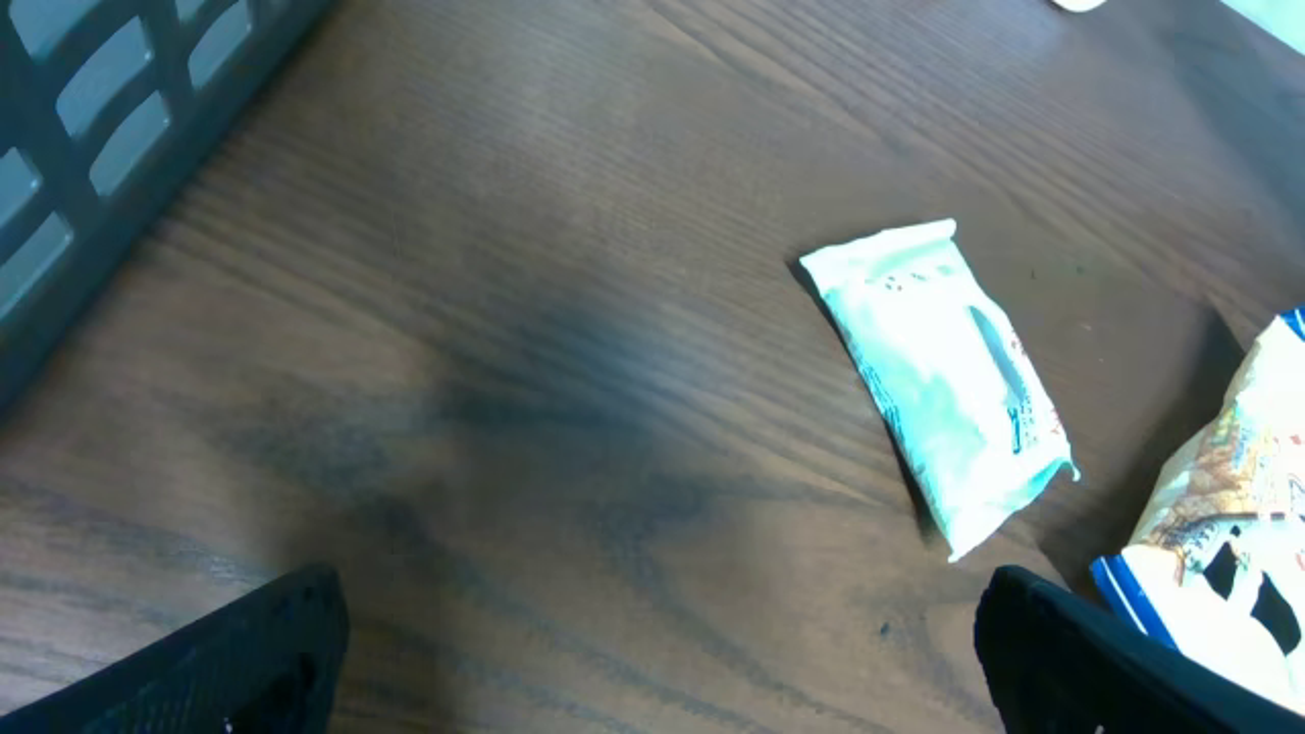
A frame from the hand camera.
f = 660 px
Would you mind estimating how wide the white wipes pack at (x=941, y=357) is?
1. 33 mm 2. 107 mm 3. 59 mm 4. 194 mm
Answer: 3
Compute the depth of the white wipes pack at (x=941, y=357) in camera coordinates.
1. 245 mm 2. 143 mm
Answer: 1
